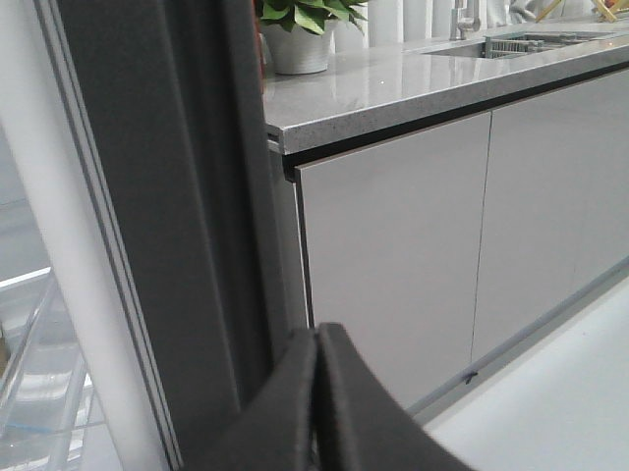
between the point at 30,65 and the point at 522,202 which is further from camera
the point at 522,202

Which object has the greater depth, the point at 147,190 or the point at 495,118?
the point at 495,118

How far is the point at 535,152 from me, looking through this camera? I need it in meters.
1.006 m

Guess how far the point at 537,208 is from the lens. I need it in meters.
1.028 m

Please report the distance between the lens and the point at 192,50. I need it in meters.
0.178 m

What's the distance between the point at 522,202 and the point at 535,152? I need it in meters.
0.106 m

